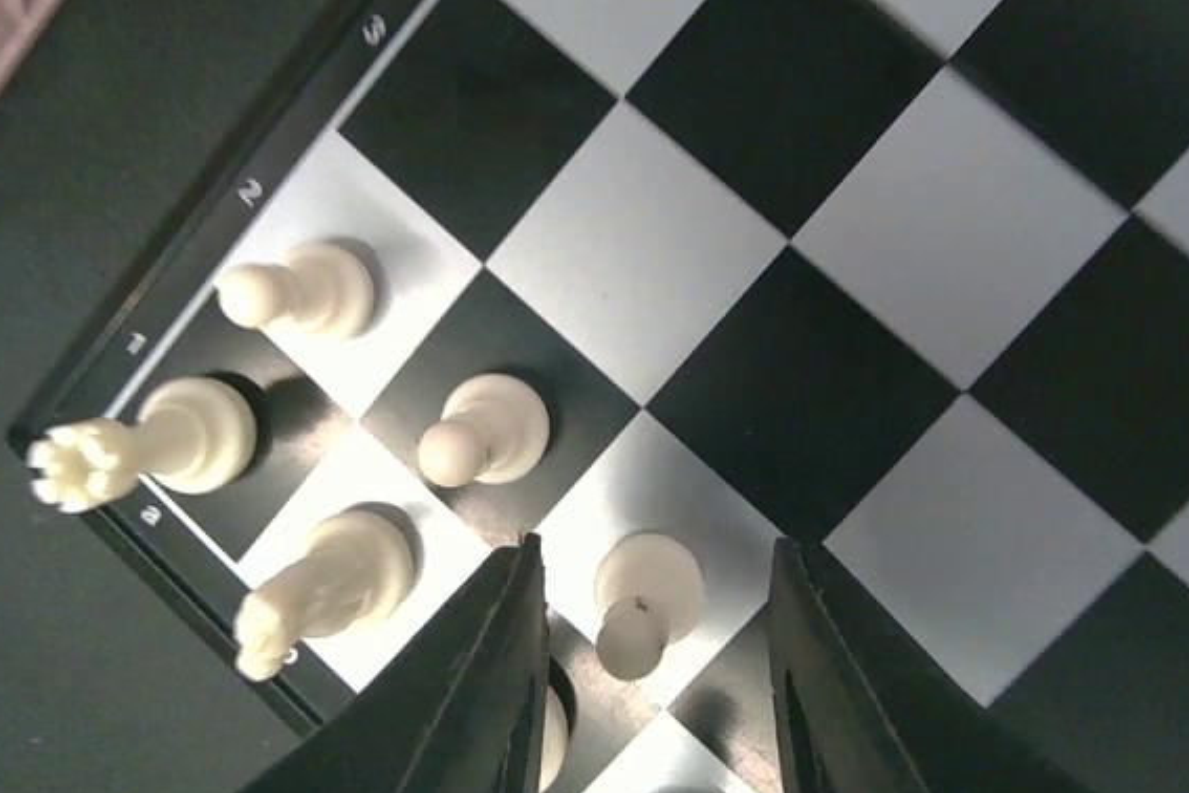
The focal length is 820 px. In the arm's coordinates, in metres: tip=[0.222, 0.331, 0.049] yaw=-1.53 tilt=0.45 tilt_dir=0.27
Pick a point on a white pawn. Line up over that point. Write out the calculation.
White pawn: pixel (646, 596)
Going straight down, the gripper lands at: (672, 535)
Error right in the image ~ -0.003 m
Error up in the image ~ -0.006 m
Image right, in the arm's axes = (cos(yaw), sin(yaw)) = (cos(-1.53), sin(-1.53)) = (0.041, -0.999)
Image up, in the arm's axes = (-sin(yaw), cos(yaw)) = (0.999, 0.041)
Move = error right * image right + error up * image up = -0.003 * (0.041, -0.999) + (-0.006) * (0.999, 0.041) = (-0.006, 0.003) m
Target = tip + move = (0.222, 0.331) + (-0.006, 0.003) = (0.216, 0.334) m
Length of the move = sqrt((-0.006)**2 + 0.003**2) = 0.007 m
Already lined up (within 0.02 m)? 0.007 < 0.02, so yes
